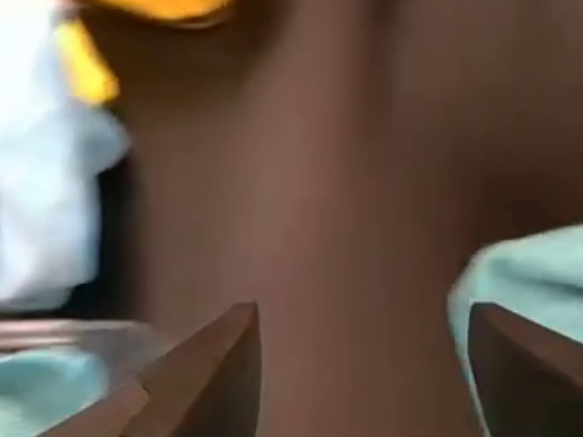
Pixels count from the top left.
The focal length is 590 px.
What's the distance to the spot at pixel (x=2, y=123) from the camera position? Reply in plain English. Relative to the camera, the spot at pixel (x=2, y=123) sits at a depth of 26.1 cm.
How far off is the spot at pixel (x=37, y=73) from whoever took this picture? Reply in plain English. Along the camera's viewing axis, the spot at pixel (x=37, y=73) is 27.2 cm out.
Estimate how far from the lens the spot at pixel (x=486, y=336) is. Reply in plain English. From the viewpoint of this photo, the spot at pixel (x=486, y=336) is 9.7 cm away.
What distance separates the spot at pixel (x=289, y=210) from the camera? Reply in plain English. Seen from the camera, the spot at pixel (x=289, y=210) lies at a depth of 35.7 cm.
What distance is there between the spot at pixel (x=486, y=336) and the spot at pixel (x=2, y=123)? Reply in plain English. The 3D distance between the spot at pixel (x=486, y=336) and the spot at pixel (x=2, y=123) comes to 23.7 cm.
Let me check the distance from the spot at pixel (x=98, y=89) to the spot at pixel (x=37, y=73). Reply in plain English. Measured in 3D, the distance from the spot at pixel (x=98, y=89) to the spot at pixel (x=37, y=73) is 10.4 cm.
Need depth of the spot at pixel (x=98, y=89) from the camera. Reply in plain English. The spot at pixel (x=98, y=89) lies at roughly 37.5 cm from the camera.
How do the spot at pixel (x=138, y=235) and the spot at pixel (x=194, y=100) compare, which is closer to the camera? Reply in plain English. Of the spot at pixel (x=138, y=235) and the spot at pixel (x=194, y=100), the lower depth value goes to the spot at pixel (x=138, y=235).
